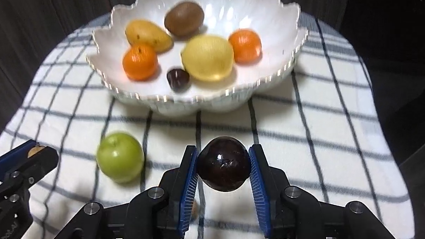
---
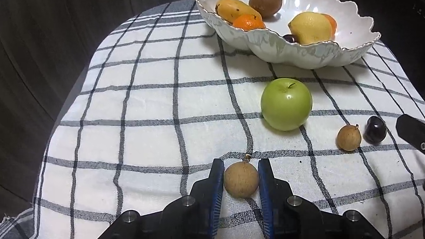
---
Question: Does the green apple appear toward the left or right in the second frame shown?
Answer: Right.

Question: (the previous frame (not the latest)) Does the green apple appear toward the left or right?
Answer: Left.

